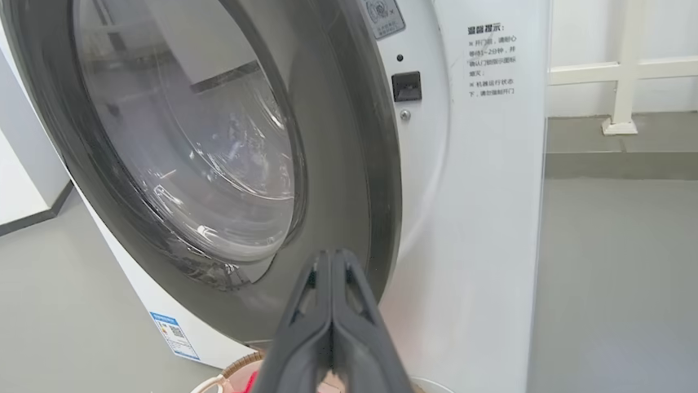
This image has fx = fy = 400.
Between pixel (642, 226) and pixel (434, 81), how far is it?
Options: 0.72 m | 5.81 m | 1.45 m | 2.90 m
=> 0.72 m
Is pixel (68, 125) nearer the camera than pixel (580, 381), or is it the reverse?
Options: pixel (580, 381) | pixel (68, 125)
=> pixel (68, 125)
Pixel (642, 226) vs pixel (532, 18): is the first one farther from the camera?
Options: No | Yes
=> Yes
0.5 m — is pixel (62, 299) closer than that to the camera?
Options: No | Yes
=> No
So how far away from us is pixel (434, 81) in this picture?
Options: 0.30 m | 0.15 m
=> 0.30 m
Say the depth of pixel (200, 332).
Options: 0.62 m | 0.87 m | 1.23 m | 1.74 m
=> 0.62 m
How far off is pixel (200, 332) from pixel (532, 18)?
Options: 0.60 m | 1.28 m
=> 0.60 m
